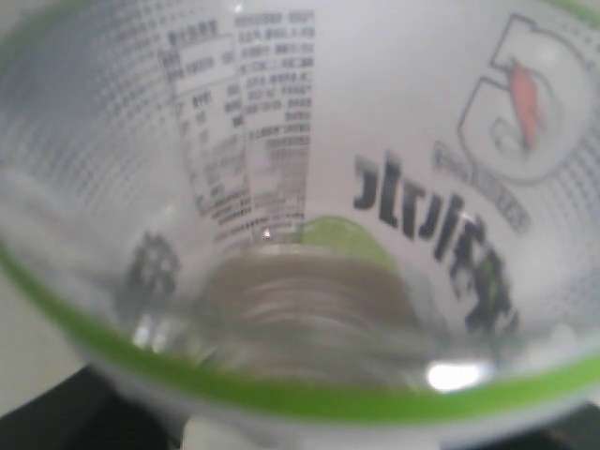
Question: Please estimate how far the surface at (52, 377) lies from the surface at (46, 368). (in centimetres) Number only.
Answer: 0.4

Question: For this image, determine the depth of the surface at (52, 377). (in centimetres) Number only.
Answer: 17.0

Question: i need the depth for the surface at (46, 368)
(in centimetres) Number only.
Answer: 17.1

